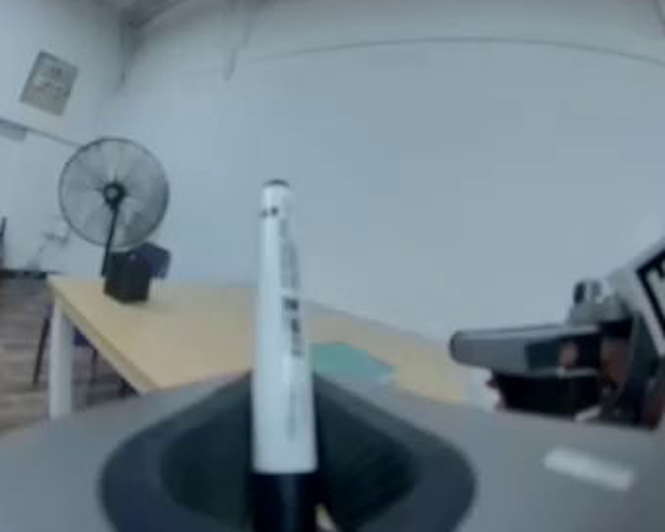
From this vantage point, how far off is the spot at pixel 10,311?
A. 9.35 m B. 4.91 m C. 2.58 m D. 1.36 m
D

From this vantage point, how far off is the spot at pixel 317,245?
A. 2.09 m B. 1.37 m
B

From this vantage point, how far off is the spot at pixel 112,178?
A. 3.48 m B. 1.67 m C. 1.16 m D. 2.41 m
B

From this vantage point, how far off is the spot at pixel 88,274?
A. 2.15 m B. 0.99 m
A

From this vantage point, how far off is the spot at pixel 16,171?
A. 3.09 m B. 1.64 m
B

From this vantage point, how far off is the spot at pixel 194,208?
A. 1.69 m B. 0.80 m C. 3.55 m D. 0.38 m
A

